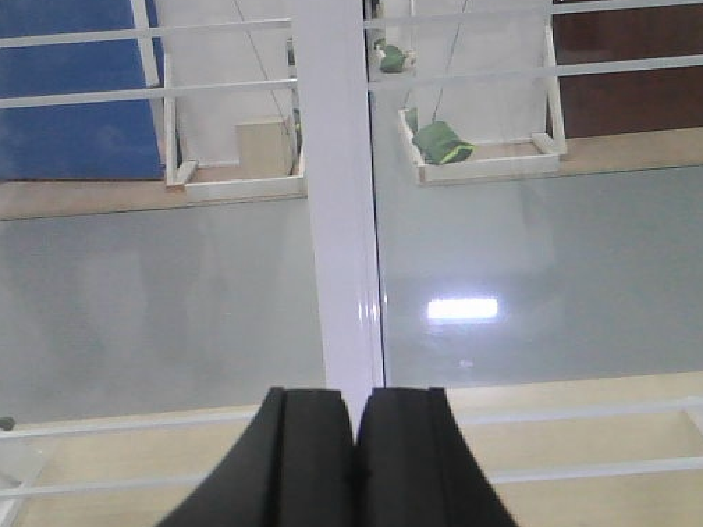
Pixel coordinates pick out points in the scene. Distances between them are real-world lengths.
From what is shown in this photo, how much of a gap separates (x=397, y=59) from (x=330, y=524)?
0.736 meters

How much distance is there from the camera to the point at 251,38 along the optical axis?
2.536 feet

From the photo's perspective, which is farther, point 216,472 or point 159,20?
point 159,20

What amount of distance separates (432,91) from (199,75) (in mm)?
269

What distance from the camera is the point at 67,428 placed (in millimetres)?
1007

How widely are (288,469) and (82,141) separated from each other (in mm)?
824

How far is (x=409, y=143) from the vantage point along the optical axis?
814mm

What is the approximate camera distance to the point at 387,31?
2.464ft

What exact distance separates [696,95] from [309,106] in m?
0.449

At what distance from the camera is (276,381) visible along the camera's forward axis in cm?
98.1

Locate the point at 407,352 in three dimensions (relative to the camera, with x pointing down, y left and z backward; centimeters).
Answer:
(12.1, -7.5, -92.5)

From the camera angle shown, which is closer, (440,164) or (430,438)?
(430,438)

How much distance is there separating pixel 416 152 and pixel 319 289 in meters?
0.212

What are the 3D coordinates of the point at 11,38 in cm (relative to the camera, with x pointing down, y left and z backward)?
(-25.1, 37.7, -77.2)

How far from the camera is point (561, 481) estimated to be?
1020 millimetres

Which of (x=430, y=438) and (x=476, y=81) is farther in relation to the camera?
(x=476, y=81)

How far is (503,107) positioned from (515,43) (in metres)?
0.072

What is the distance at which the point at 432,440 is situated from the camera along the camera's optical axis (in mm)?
95

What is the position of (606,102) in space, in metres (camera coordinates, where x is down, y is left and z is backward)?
(-0.188, -0.297, -0.800)

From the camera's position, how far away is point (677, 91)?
0.794 metres

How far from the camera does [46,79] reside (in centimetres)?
80.2
